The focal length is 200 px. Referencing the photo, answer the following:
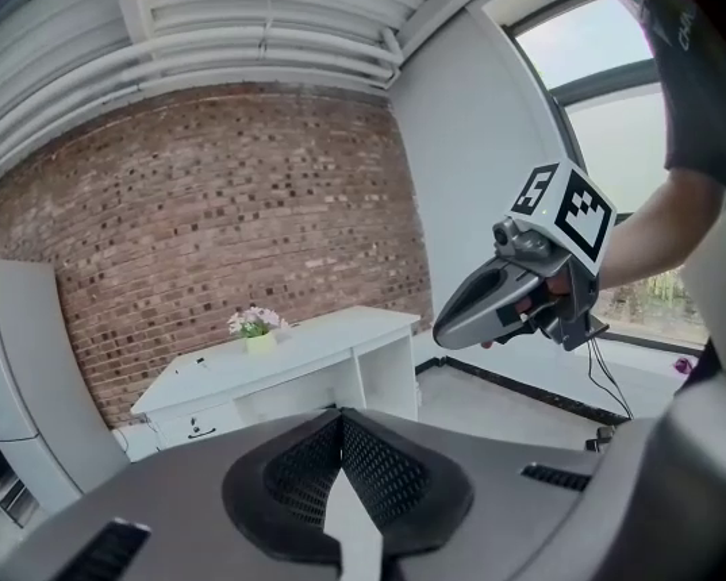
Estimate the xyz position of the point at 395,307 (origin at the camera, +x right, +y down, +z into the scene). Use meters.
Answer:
(0.274, 0.141, 1.707)

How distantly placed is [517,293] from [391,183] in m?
1.771

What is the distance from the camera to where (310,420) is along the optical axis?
84 millimetres

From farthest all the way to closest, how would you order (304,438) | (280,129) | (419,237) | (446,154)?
1. (419,237)
2. (446,154)
3. (280,129)
4. (304,438)

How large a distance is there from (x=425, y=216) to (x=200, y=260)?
1.776 metres

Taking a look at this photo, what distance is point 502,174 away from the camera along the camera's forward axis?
117.3cm

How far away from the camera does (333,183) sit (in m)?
1.402

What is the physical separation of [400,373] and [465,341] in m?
1.049

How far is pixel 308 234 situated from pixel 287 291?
1.356ft

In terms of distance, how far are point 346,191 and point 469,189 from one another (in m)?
0.923

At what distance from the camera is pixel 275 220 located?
121.6cm

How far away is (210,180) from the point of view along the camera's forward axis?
0.995m

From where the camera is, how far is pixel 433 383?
1664 mm

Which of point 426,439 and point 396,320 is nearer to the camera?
point 426,439

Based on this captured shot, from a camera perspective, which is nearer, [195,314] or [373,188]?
[195,314]

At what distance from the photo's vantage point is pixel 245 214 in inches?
44.17

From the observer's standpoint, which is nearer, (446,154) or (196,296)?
(196,296)

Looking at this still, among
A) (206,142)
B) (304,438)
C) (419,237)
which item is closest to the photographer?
(304,438)

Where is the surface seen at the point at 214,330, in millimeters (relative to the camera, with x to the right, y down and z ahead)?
(-912, 239, 1047)

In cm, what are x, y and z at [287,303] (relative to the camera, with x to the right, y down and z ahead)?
(-49.6, 8.2, 127.5)

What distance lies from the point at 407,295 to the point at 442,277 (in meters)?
0.355

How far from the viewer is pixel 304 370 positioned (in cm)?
71.1

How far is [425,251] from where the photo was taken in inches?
72.92
